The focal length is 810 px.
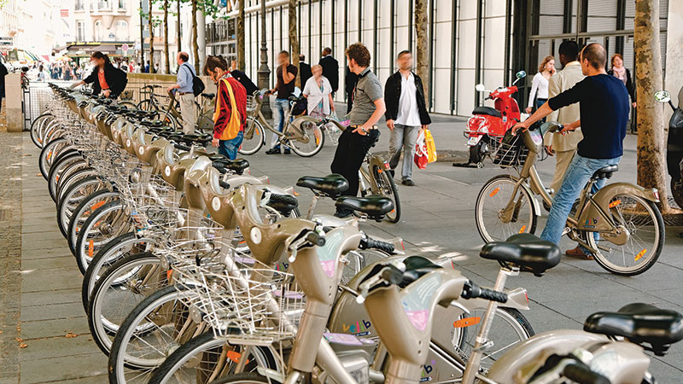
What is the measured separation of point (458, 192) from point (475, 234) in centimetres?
260

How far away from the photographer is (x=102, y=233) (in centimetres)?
593

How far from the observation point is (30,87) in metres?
22.2

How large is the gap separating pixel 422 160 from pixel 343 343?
758 cm

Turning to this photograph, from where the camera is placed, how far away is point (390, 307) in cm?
245

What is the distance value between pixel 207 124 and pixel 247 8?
96.9 feet

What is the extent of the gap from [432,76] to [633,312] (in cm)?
2250

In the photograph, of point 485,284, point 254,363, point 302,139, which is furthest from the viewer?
point 302,139

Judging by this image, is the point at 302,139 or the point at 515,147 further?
the point at 302,139

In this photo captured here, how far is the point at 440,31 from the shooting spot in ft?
78.0

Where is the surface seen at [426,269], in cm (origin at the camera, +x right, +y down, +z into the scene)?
(28, 26, 269)

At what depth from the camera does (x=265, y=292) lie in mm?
2949

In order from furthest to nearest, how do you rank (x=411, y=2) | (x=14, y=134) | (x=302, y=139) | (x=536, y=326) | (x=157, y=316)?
(x=411, y=2) > (x=14, y=134) > (x=302, y=139) > (x=536, y=326) > (x=157, y=316)

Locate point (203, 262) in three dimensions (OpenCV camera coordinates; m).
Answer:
(-0.59, 0.30, 3.47)

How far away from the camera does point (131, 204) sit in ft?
15.2

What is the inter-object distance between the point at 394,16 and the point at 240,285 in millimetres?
24235

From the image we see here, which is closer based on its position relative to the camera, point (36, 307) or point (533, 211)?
point (36, 307)

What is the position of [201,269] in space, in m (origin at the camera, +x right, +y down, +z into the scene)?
(-0.52, 0.29, 2.99)

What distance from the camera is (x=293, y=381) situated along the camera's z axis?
2777 mm

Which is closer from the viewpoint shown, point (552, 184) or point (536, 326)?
point (536, 326)

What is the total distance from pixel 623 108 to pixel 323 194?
3167 millimetres

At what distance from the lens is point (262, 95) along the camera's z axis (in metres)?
17.4

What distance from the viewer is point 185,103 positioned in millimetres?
16766
